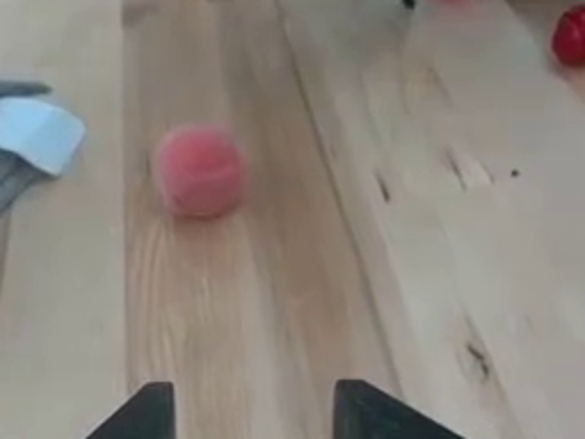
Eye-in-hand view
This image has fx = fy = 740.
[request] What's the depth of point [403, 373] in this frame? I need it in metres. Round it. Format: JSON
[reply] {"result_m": 0.21}
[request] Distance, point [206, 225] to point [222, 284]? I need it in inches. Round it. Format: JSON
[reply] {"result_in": 1}
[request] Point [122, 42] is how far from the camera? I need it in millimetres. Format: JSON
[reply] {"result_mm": 358}
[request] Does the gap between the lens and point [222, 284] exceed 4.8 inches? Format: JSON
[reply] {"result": true}
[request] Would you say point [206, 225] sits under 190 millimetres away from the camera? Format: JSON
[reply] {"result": false}
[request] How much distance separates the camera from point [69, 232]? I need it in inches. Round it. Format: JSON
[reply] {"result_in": 10}
